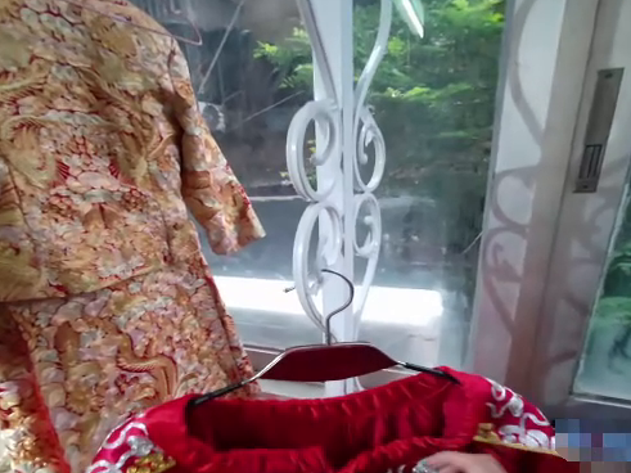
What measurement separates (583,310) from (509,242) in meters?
0.172

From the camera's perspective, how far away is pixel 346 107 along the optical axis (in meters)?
0.364

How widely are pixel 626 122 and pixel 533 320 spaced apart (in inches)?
14.49

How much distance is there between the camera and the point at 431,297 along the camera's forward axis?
1.312 metres

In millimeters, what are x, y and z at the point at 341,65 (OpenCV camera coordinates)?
(19, -175, 350)

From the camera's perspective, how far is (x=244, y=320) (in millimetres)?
860

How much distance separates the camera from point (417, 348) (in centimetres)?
76.2

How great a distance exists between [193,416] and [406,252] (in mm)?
475

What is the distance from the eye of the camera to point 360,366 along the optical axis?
0.388 metres

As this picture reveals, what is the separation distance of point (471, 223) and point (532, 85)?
24.2cm

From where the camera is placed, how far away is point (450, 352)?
72.4 centimetres

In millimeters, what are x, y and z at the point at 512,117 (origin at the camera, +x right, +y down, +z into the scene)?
(251, -199, 580)

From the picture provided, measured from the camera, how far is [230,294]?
33.60 inches

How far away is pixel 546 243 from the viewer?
2.006ft

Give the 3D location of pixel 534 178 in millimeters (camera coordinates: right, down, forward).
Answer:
(292, -98, 594)

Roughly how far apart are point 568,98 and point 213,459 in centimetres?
65.3

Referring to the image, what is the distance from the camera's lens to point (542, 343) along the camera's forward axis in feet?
2.150
